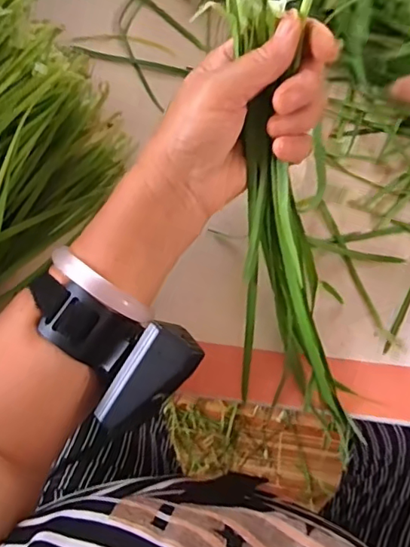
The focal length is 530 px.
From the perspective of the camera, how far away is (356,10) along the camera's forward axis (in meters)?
0.400

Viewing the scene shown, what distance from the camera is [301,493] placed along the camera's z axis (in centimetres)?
103.8

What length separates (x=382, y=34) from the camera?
0.411 meters

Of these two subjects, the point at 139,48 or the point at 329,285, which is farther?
the point at 139,48

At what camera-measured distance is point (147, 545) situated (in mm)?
245

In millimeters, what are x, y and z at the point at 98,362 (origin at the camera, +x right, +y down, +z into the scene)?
(-65, 53, 306)

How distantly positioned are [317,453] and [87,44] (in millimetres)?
880

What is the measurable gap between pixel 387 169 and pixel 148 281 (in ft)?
0.672

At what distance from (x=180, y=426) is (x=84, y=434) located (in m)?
0.534

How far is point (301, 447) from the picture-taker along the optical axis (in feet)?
3.481

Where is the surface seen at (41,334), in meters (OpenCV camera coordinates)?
(-0.097, 0.036, 0.296)

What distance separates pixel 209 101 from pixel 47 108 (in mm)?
115

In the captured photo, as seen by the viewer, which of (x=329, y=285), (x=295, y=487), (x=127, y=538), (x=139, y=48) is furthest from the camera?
(x=295, y=487)

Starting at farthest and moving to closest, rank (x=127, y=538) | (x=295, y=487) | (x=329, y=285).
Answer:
(x=295, y=487) → (x=329, y=285) → (x=127, y=538)

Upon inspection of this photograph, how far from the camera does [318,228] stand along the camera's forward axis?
39.7 cm

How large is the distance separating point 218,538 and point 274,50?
25.9cm

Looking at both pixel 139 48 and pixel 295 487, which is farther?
pixel 295 487

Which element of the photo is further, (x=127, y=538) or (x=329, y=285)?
(x=329, y=285)

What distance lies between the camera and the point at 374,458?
66.8 cm

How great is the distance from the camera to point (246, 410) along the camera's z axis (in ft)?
3.446

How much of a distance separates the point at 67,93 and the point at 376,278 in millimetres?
247

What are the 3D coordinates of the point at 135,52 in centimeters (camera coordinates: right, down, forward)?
(-5.8, -17.7, 41.8)

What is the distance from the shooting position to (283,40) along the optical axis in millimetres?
296
